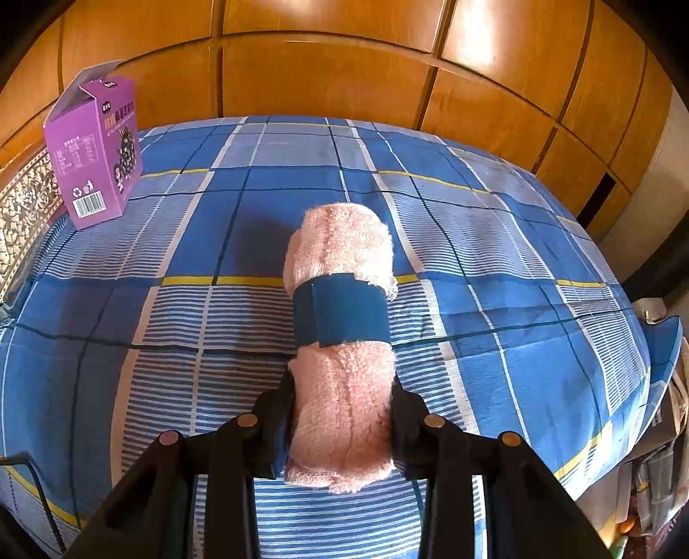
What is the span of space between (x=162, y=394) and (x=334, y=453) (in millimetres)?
87

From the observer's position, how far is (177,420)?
0.096 m

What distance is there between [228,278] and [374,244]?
3.61 inches

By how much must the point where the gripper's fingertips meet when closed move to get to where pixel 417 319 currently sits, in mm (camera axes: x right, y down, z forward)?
(46, -25, 23)

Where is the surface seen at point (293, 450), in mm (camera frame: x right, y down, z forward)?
(-16, 51, 79)

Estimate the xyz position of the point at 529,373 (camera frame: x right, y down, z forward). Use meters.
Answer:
(0.128, 0.049, 0.139)

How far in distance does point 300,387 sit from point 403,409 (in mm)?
38

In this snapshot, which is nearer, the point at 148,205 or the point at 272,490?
the point at 272,490

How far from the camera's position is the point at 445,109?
40.2 centimetres

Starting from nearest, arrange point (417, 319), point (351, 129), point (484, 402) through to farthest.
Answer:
point (484, 402)
point (417, 319)
point (351, 129)

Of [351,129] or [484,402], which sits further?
[351,129]

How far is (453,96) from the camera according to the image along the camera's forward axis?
0.377 m

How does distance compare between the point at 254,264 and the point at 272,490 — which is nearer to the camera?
the point at 272,490

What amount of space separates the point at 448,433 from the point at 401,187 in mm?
247

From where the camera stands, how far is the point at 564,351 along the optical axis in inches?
6.09

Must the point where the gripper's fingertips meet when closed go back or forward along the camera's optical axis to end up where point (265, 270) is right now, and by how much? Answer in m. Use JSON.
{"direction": "forward", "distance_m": 0.032}

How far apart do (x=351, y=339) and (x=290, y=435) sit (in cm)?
4.1

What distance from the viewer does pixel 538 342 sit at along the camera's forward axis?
15.6 cm

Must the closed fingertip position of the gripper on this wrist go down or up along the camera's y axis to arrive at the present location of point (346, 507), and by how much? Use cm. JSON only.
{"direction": "down", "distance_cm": 5.2}

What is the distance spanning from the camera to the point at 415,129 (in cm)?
44.4

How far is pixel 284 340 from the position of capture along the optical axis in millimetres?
133

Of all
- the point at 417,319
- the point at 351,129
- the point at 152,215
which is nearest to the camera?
the point at 417,319

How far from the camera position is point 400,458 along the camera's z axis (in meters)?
0.068

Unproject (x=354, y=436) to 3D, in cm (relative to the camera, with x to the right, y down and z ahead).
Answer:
(0.5, 4.5, 7.9)

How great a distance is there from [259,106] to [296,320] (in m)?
0.465

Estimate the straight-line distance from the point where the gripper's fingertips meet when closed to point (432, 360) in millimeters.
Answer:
51

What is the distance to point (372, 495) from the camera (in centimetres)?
9.2
